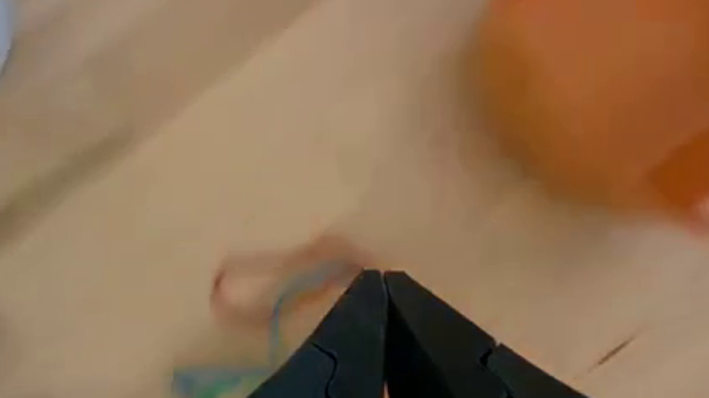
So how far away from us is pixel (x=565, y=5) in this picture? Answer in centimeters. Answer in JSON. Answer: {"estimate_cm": 29.4}
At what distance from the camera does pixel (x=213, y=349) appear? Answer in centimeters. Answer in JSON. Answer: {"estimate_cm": 26.3}
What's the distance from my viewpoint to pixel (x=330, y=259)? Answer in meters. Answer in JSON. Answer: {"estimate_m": 0.274}
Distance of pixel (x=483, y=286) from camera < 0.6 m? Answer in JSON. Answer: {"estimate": true}
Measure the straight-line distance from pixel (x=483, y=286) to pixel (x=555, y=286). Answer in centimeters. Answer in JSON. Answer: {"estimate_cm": 3.8}
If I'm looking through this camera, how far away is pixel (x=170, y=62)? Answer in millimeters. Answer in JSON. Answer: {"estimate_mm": 268}
